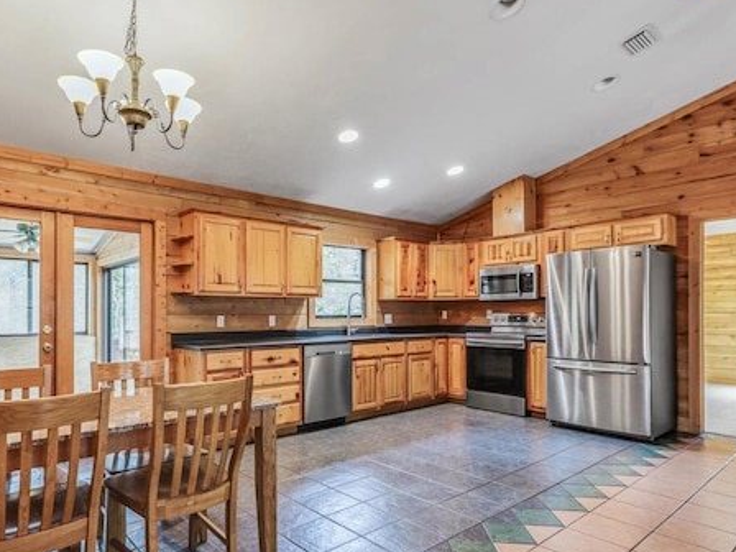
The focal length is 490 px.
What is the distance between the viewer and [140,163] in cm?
426

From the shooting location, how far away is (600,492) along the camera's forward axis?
10.9ft

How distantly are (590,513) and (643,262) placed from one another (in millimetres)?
2606

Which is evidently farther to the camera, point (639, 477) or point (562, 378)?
point (562, 378)

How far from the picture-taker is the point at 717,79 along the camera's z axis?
4.91m

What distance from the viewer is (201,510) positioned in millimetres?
1998

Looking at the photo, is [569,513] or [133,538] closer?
[133,538]

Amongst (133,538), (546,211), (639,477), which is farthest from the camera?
(546,211)

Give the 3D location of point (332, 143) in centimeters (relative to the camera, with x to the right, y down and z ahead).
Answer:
(-34, -120, 462)

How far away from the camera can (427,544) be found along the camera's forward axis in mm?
2517

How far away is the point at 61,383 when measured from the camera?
12.7 feet

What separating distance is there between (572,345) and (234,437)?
393 centimetres

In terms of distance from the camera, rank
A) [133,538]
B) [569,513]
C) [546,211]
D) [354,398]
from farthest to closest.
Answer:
1. [546,211]
2. [354,398]
3. [569,513]
4. [133,538]

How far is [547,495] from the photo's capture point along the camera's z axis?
3246 mm

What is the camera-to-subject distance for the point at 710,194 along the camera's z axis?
16.7 ft

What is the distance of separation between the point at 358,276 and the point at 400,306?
2.50ft

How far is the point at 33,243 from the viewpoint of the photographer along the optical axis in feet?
12.5

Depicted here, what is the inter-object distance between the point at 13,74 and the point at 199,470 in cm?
275

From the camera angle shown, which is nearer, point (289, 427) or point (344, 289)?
point (289, 427)

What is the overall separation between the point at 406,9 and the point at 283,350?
3.00 metres

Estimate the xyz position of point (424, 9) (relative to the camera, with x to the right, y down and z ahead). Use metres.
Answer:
(0.34, -1.65, 3.22)

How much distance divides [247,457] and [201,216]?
2.17 meters

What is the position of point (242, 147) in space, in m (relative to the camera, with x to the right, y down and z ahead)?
(-1.12, -1.12, 4.36)
